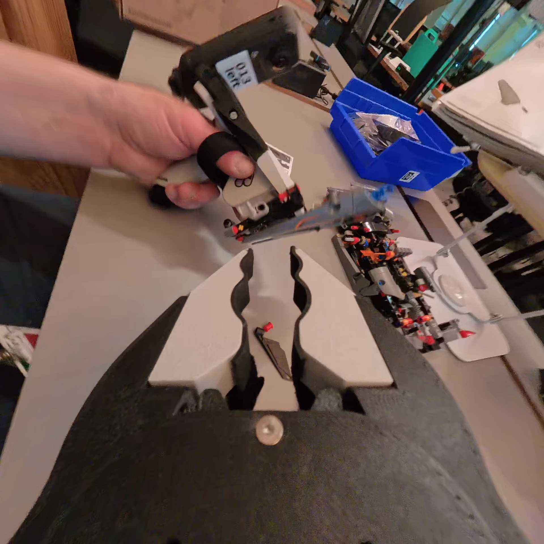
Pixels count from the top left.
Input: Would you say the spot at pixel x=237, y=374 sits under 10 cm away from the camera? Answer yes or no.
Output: yes
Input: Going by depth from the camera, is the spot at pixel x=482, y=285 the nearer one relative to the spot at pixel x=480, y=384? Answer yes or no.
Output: no
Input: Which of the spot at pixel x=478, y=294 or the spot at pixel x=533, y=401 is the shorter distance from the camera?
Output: the spot at pixel x=533, y=401
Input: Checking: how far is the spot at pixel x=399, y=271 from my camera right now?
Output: 32.6 cm
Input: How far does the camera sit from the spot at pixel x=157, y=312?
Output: 20.3 cm
